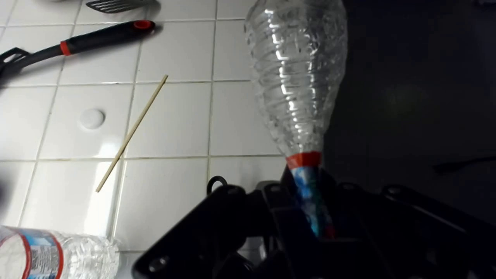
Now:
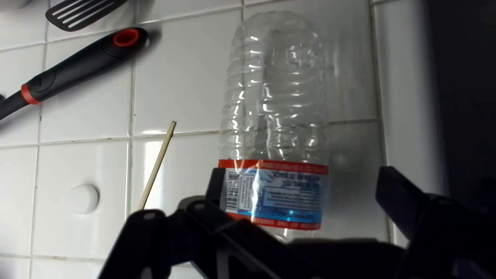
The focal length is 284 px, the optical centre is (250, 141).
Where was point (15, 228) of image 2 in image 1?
[25, 141]
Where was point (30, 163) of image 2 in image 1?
[47, 97]
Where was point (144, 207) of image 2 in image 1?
[139, 124]
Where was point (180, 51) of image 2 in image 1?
[175, 38]
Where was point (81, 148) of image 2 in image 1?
[94, 89]
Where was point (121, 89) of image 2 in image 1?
[130, 55]
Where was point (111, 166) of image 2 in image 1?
[117, 99]
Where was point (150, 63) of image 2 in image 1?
[154, 43]
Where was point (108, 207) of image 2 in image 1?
[111, 124]
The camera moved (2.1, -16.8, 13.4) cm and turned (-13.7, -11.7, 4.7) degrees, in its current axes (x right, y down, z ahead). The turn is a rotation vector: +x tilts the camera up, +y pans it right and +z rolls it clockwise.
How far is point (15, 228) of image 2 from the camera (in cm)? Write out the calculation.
In image 1: (25, 141)
Lens distortion: small
With the camera's turn undone = (25, 141) rotated by (13.7, 11.7, -4.7) degrees = (102, 91)
Shift in y = 91 - 228 = -137 px
Pixels from centre = 91 - 141 = -50 px
Depth = (focal length * move down - pixels from centre * move ahead) / shift = (284 * (-16.8) - (-50) * 13.4) / (-137) = (-4771.2 - (-670)) / (-137) = -4101.2 / (-137) = 29.9 cm
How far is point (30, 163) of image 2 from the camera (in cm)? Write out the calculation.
In image 1: (47, 97)
Lens distortion: small
With the camera's turn undone = (47, 97) rotated by (13.7, 11.7, -4.7) degrees = (111, 47)
Shift in y = 47 - 163 = -116 px
Pixels from centre = 47 - 141 = -94 px
Depth = (focal length * move down - pixels from centre * move ahead) / shift = (284 * (-16.8) - (-94) * 13.4) / (-116) = (-4771.2 - (-1259.6)) / (-116) = -3511.6 / (-116) = 30.3 cm
